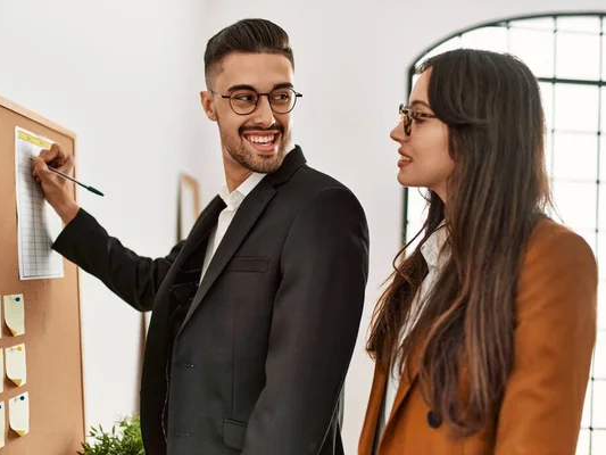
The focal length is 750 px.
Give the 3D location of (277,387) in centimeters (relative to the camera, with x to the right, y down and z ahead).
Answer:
(-5, 33, 155)

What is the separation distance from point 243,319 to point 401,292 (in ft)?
1.15

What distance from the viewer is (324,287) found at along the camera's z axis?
62.3 inches

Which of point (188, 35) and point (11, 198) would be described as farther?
point (188, 35)

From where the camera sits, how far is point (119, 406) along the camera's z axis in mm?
2946

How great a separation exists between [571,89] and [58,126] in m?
4.39

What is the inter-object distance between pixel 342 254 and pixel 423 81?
1.31ft

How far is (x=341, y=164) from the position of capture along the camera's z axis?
496cm

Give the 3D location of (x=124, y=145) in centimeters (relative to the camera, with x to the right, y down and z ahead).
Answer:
(-68, -31, 286)

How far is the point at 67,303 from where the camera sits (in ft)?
6.87

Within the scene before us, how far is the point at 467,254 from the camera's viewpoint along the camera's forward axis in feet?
4.55

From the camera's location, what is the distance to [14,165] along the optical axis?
5.66 ft

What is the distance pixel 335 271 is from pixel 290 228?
0.15m

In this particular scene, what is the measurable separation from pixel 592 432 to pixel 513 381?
4.69m

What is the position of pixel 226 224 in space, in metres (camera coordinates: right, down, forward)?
(-0.19, -0.01, 1.88)

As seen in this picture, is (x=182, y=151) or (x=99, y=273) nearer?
(x=99, y=273)

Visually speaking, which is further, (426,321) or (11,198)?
(11,198)

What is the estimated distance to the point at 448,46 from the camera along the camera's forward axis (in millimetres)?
5294

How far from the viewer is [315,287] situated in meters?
1.58

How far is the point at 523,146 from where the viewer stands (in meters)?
1.38

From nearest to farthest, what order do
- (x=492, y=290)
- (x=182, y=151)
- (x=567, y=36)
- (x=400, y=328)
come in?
(x=492, y=290), (x=400, y=328), (x=182, y=151), (x=567, y=36)

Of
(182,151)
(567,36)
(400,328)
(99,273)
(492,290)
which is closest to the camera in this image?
(492,290)

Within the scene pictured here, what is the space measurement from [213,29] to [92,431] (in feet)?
10.4
